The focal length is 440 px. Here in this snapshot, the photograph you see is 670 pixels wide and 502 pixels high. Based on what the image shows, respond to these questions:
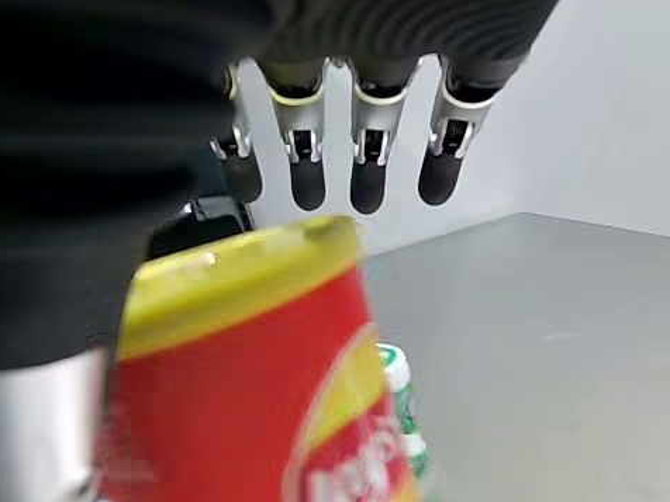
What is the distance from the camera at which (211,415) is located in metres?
0.086

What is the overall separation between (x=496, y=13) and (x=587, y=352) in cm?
34.2

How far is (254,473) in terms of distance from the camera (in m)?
0.089

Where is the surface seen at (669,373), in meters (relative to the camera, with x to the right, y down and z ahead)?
(0.225, 0.083, 0.296)

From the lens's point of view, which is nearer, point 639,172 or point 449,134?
point 449,134

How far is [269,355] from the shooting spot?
0.088m

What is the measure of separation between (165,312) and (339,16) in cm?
5.9

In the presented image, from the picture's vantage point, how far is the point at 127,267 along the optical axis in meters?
0.059

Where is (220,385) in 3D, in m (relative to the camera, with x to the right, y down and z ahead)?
(-0.022, 0.027, 0.086)

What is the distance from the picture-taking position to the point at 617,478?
224mm

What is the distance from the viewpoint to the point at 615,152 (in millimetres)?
675

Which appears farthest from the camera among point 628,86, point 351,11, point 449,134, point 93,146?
point 628,86

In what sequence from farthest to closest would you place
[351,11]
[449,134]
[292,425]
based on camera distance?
[449,134] > [292,425] > [351,11]

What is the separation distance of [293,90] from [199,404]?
109mm

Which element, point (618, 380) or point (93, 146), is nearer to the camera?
point (93, 146)

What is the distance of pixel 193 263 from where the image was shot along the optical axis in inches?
3.81

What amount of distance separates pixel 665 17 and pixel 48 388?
32.03 inches

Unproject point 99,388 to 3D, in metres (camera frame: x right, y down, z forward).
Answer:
(-0.035, 0.021, 0.065)

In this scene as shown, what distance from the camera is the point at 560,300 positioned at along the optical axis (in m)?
0.442

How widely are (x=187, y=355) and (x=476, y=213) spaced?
0.722 meters

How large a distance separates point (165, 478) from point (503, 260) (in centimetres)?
54.7

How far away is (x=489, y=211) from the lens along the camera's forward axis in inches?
29.31

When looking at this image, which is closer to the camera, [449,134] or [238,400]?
[238,400]
